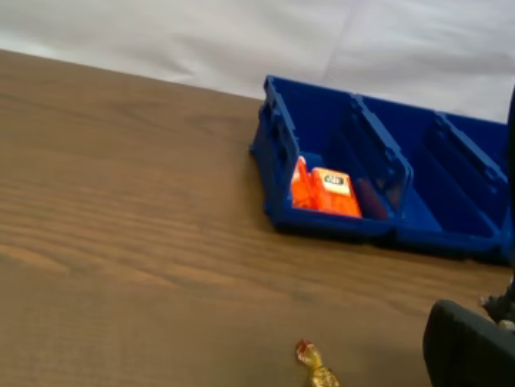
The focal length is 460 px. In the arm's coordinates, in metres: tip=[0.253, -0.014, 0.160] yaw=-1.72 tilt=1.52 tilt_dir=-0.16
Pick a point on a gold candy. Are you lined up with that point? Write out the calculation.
Gold candy: at (320, 383)
Going straight down, the gripper lands: below the image
Offset right in the image ≈ 0.104 m
Offset up in the image ≈ 0.107 m
Image right, in the arm's axes = (cos(yaw), sin(yaw)) = (cos(-1.72), sin(-1.72)) = (-0.149, -0.989)
Image up, in the arm's axes = (-sin(yaw), cos(yaw)) = (0.989, -0.149)
Move = offset right × image right + offset up × image up = 0.104 × (-0.149, -0.989) + 0.107 × (0.989, -0.149) = (0.090, -0.119) m
Target = tip + move = (0.253, -0.014) + (0.090, -0.119) = (0.343, -0.133) m
Length of the move = √(0.090² + (-0.119)²) = 0.149 m
Lined up (within 0.02 m)? 0.149 ≥ 0.02, so no
